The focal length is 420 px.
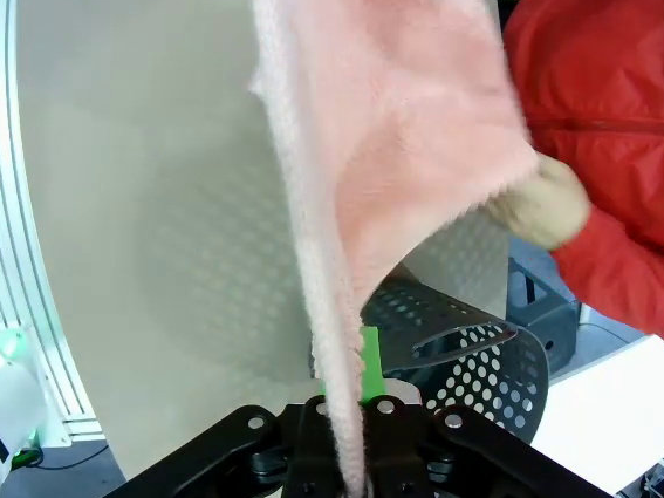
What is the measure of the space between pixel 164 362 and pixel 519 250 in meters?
1.59

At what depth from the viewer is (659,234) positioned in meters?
0.35

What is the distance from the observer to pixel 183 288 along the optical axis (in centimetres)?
46.6

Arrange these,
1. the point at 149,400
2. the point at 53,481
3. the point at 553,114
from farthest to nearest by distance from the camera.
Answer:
the point at 53,481
the point at 149,400
the point at 553,114

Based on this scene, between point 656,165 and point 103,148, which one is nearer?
point 656,165

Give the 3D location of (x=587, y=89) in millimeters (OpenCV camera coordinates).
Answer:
(276, -172, 376)

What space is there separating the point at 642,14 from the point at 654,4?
1.9 centimetres

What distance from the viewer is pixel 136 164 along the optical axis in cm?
41.9

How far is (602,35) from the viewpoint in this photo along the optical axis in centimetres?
34.4

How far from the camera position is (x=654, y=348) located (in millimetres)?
759

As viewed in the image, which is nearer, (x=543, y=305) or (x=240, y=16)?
(x=240, y=16)

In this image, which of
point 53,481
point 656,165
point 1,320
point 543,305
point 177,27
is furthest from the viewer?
point 53,481

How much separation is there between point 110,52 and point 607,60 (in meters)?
0.53

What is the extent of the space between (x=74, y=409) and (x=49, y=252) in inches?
14.15

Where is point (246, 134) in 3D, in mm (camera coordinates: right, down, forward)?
(-93, -124, 441)

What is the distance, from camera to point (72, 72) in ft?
1.23

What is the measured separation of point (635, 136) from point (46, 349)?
857 millimetres

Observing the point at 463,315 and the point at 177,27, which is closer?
the point at 463,315

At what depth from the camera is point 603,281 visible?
0.38 meters

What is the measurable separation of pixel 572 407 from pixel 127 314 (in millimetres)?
801

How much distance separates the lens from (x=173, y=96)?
411mm

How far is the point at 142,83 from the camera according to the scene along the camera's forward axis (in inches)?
15.68

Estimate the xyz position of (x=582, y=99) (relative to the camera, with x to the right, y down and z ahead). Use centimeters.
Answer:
(27.4, -16.4, 38.6)
